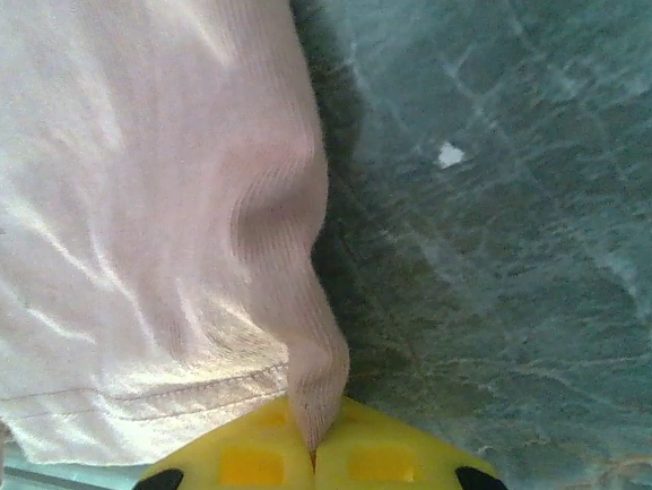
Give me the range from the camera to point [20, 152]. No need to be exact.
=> 9 centimeters.
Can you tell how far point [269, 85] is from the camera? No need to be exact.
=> 6 centimeters.
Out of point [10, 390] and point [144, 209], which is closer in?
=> Point [144, 209].
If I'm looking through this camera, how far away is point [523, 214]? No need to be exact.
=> 6 centimeters.
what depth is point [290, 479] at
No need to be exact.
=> 6 centimeters.
